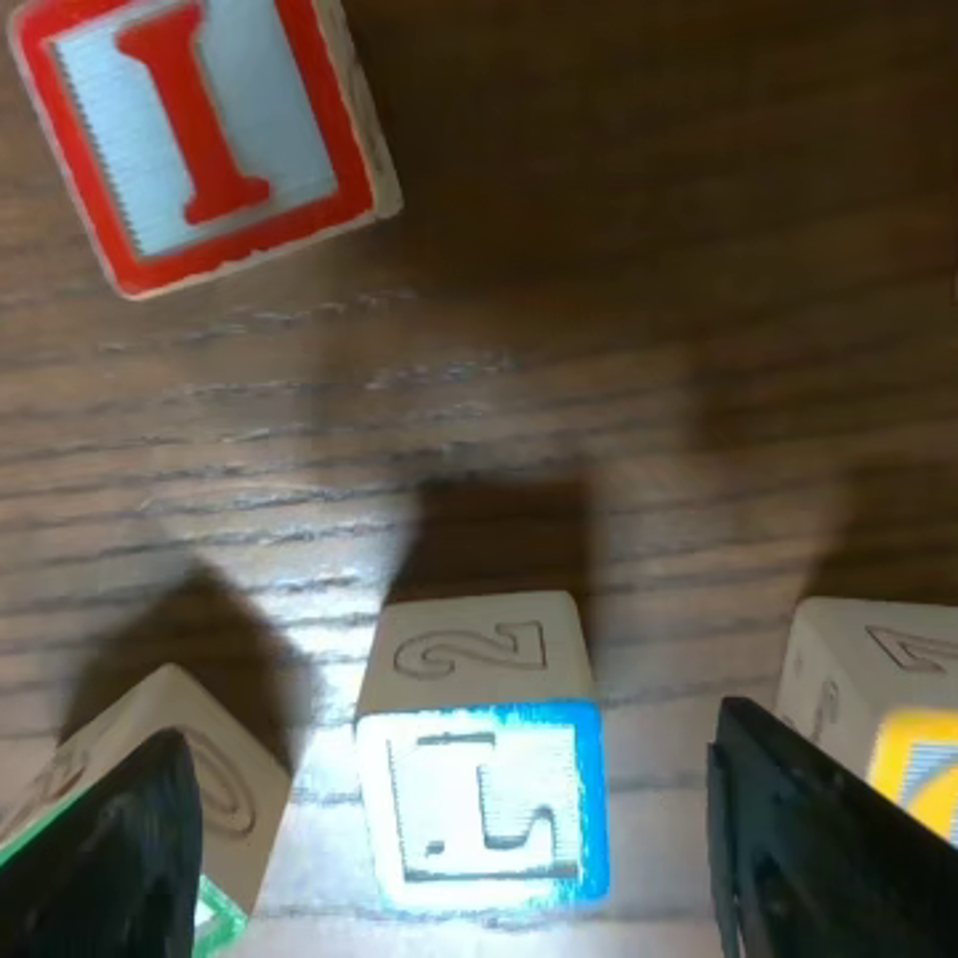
fingertip distance (the red-faced cube at <206, 107>):
7 cm.
alignment offset from the gripper's centerline to the yellow cube at <922, 690>:
Right 6 cm / up 0 cm.
